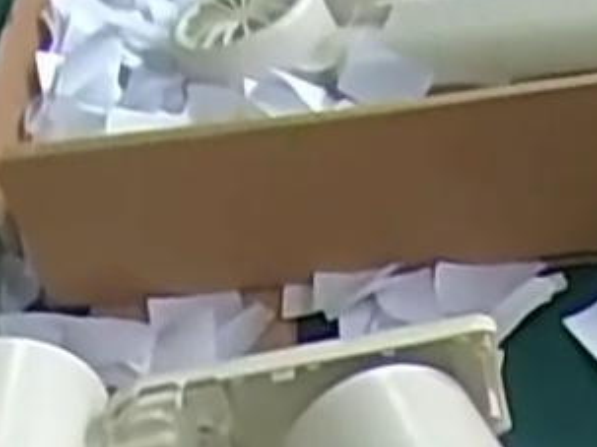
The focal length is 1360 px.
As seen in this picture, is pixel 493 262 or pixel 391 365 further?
pixel 493 262

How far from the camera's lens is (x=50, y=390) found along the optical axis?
37.0cm

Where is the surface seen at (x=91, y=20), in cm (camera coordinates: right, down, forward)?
(-7.5, -7.4, 50.6)

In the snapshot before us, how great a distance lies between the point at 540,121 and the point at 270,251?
95 mm

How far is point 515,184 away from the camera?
42.2 centimetres

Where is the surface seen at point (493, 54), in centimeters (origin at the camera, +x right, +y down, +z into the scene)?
(6.1, -5.3, 42.5)

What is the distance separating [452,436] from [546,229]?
0.372 feet

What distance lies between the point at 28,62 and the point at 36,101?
0.046 ft

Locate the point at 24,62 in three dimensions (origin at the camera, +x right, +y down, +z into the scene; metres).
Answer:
(-0.094, -0.055, 0.476)

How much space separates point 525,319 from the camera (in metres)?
0.423

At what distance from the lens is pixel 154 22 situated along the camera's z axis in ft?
1.667

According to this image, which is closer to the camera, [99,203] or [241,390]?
[241,390]

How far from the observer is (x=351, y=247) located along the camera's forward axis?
1.428 feet

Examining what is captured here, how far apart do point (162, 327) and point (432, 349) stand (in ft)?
0.400

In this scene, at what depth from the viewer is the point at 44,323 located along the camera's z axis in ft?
1.477

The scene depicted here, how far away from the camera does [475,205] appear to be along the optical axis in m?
0.424

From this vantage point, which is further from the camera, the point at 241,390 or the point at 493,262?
the point at 493,262

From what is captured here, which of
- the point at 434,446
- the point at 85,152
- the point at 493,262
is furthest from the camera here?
the point at 493,262

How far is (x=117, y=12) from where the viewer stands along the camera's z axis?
1.676ft

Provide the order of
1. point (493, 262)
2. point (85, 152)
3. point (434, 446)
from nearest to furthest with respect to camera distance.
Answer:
1. point (434, 446)
2. point (85, 152)
3. point (493, 262)

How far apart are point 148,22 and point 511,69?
14.8cm

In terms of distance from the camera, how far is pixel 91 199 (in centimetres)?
41.3

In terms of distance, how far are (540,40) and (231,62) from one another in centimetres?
10.1
